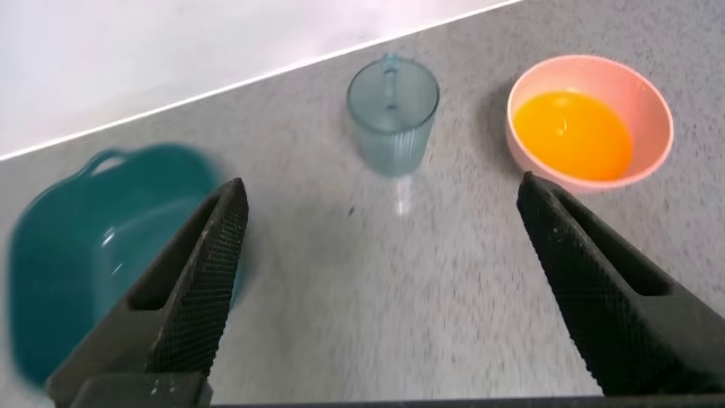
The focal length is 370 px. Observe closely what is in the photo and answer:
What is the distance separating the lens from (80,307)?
0.376 m

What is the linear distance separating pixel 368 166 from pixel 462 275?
0.525 ft

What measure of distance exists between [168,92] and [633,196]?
22.19 inches

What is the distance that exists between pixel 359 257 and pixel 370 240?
0.022 meters

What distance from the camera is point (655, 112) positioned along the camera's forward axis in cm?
34.6

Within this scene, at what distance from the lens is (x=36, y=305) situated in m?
0.342

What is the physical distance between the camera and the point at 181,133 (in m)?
0.475

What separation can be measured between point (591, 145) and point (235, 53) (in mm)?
426

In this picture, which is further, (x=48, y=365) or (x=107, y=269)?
(x=107, y=269)

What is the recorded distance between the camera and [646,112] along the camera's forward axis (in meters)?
0.353

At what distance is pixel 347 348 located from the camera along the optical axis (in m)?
0.359

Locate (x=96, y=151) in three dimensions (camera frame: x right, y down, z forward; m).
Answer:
(-0.341, -0.068, 0.478)

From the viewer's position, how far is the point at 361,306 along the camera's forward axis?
1.219 ft

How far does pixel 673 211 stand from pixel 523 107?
186 millimetres

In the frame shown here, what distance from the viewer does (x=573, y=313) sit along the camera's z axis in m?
0.094

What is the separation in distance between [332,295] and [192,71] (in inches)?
12.90

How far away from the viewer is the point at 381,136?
32.8 cm

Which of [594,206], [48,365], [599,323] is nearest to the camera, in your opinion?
[599,323]

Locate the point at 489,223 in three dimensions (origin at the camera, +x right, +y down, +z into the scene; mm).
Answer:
(144, 23, 390)

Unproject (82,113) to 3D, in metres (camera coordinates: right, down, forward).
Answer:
(-0.351, -0.114, 0.465)

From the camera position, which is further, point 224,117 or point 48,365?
point 224,117

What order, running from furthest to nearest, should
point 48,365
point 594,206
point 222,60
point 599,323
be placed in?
point 222,60 → point 594,206 → point 48,365 → point 599,323

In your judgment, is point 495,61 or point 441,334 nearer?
point 441,334
